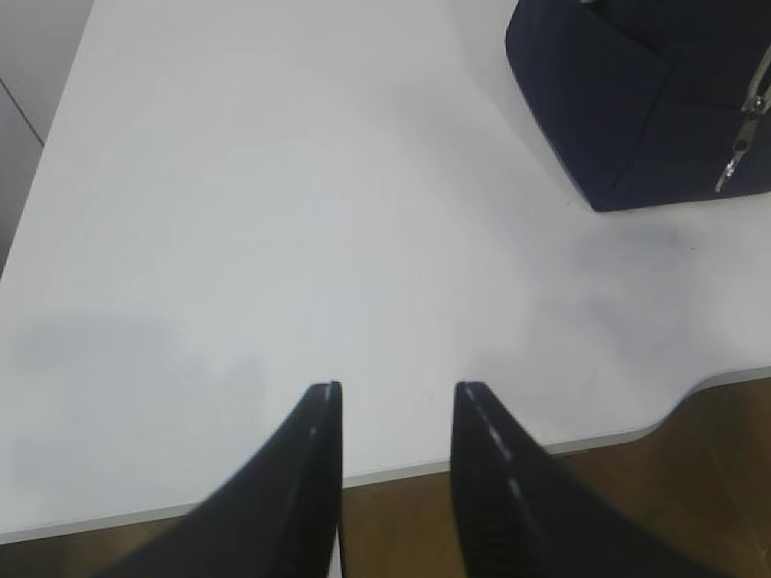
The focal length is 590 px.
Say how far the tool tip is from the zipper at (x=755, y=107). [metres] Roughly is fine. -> around 0.35 m
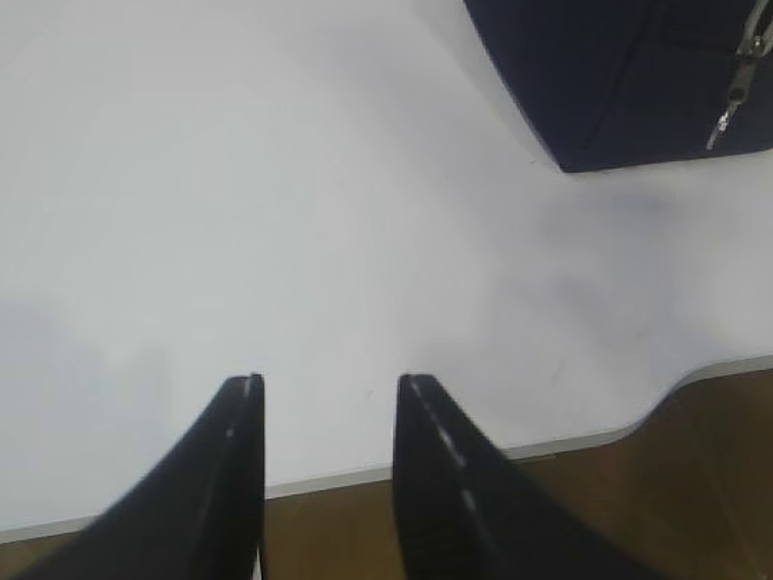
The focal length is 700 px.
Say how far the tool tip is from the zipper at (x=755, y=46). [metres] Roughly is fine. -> around 0.35 m
